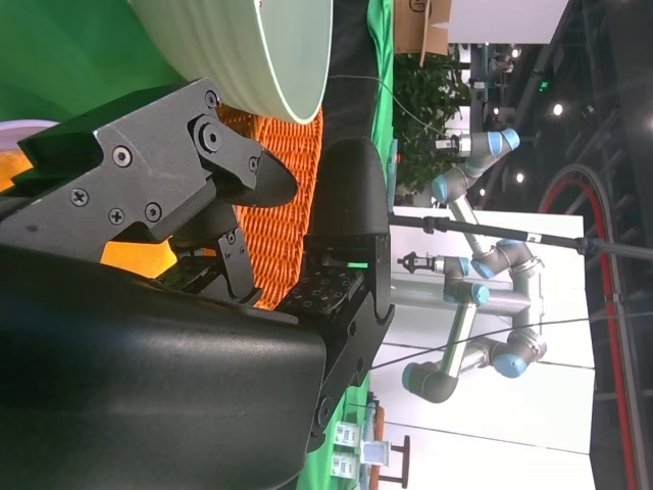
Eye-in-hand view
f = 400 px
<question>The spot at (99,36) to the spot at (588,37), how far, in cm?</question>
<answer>About 599.4cm.</answer>
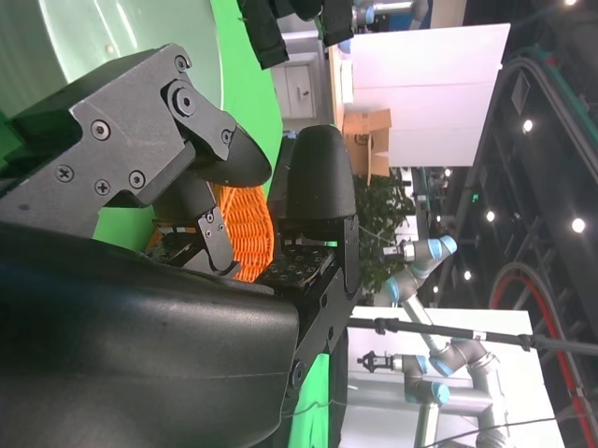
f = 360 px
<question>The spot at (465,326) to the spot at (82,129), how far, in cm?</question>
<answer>About 224.2cm.</answer>
